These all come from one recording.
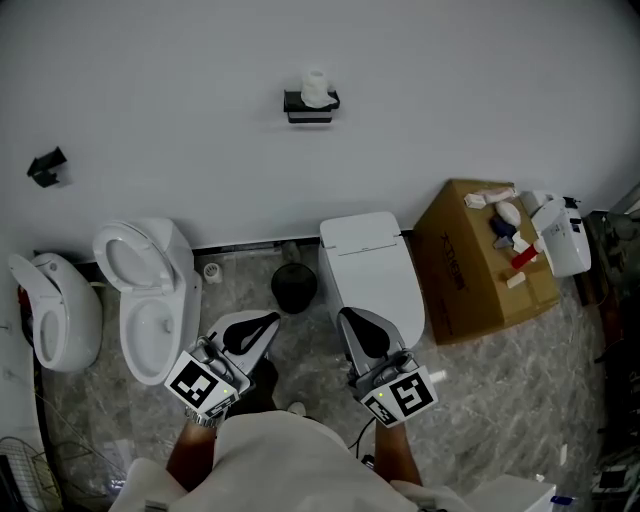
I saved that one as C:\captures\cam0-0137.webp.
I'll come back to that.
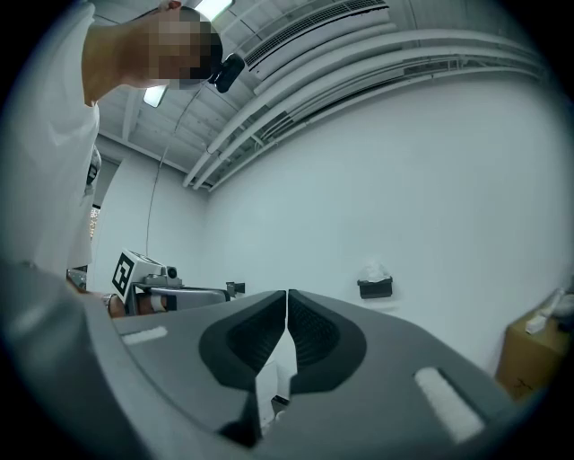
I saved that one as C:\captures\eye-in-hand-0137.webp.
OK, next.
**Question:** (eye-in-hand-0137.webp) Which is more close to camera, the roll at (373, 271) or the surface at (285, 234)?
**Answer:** roll at (373, 271)

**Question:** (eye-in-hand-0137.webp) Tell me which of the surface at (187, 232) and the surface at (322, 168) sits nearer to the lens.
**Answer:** surface at (322, 168)

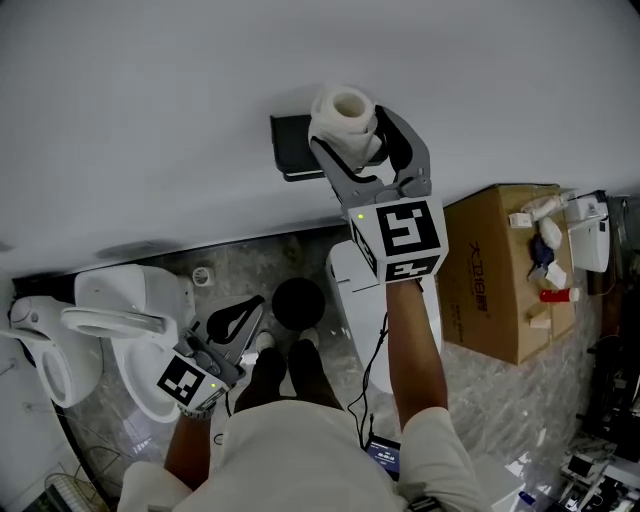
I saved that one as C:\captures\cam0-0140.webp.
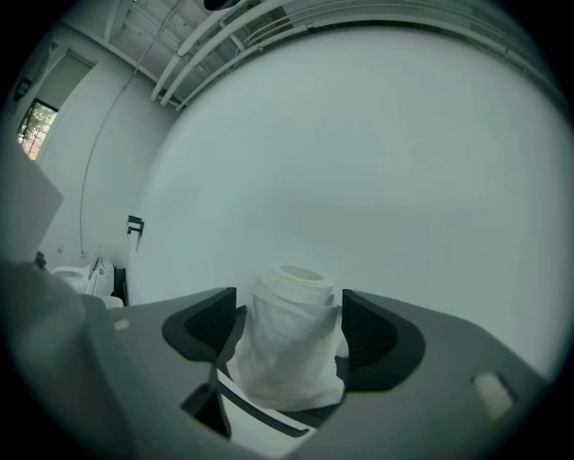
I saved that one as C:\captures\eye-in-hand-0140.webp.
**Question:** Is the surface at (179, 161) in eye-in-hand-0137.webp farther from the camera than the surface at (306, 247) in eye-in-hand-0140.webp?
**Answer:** yes

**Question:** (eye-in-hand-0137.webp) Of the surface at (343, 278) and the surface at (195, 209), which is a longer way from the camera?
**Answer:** surface at (195, 209)

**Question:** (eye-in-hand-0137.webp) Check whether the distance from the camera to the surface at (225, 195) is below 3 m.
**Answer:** yes

